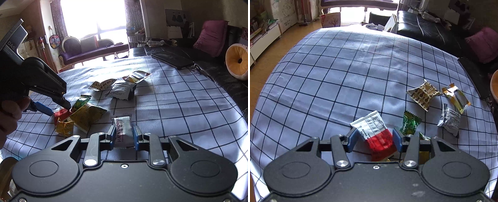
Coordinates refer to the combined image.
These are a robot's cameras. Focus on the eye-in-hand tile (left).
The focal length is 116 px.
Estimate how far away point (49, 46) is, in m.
1.984
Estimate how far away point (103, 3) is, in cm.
208.9
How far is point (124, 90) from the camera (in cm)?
23.1
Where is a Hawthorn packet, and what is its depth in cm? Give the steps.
Location: (124, 132)
Edges: (121, 116), (124, 148)
Apparent size = sqrt((124 - 121)**2 + (148 - 116)**2) = 32 px
Real size ~ 3.8 cm
Distance from the camera = focal length * real size / apparent size = 116 * 3.8 / 32 = 13.8 cm
